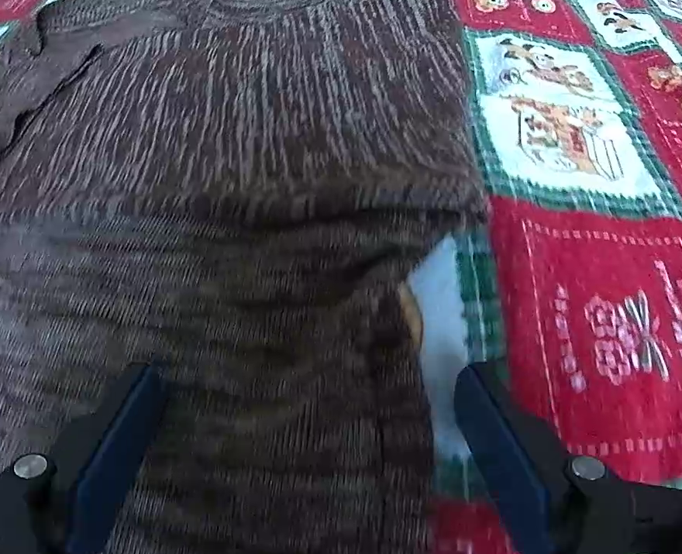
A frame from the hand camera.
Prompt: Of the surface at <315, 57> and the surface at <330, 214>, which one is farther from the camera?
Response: The surface at <315, 57>

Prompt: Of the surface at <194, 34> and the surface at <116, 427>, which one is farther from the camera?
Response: The surface at <194, 34>

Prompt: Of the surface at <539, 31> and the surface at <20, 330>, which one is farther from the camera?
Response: The surface at <539, 31>

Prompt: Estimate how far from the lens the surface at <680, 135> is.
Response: 18.0cm

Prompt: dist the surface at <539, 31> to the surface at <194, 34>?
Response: 20.3cm

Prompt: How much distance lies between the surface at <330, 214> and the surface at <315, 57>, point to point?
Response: 9.5cm

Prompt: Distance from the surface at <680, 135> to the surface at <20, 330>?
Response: 28.5cm

